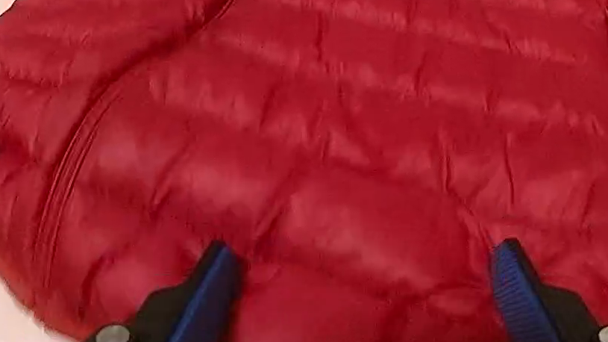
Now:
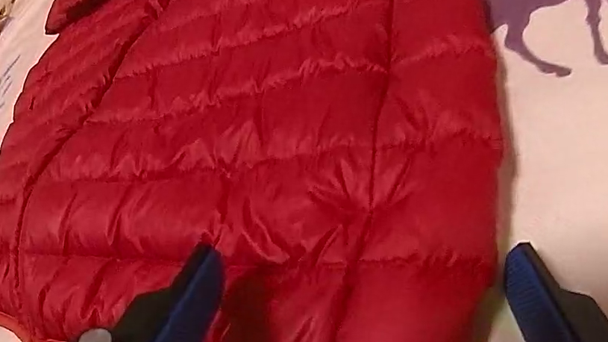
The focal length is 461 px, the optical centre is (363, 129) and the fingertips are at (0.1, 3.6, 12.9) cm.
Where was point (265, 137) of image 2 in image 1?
[512, 175]
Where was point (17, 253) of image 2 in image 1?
[56, 174]
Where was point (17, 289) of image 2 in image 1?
[35, 223]
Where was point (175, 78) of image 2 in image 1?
[352, 39]
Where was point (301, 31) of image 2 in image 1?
[528, 63]
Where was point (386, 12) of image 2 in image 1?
out of view
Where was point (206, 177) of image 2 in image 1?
[422, 194]
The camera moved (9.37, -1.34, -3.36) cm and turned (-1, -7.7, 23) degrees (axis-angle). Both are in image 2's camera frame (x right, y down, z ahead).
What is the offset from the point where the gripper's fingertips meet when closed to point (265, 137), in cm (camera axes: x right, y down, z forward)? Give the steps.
Match in image 1: (512, 175)
Lens distortion: small
With the camera's turn undone = (512, 175) rotated by (1, 7.7, -23) degrees = (587, 91)
Shift in x = 587 - 265 = 322 px
Pixels from centre = 587 - 363 = 224 px
Depth = (focal length * move right - pixels from centre * move ahead) / shift = (461 * 9.37 - 224 * (-3.36)) / 322 = (4319.57 - (-752.64)) / 322 = 5072.21 / 322 = 15.8 cm
Right of the camera = (x - centre x) * depth / focal length = (265 - 363) * 15.8 / 461 = -3.4 cm
Down from the camera = (y - centre y) * depth / focal length = (137 - 129) * 15.8 / 461 = 0.3 cm
Offset = (right, down, depth) - fingertips = (-3.4, 0.3, 15.8) - (0.1, 3.6, 12.9) = (-3.5, -3.3, 2.9) cm
Between the fingers? no
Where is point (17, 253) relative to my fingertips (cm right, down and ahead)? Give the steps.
Match in image 1: (56, 174)
Lens distortion: too large to triangulate
Depth: about 16.9 cm
Right of the camera: about -16.6 cm
Down from the camera: about 6.0 cm
Offset = (right, down, depth) - fingertips = (-16.6, 6.0, 16.9) - (0.1, 3.6, 12.9) = (-16.7, 2.4, 4.0) cm
Between the fingers? no
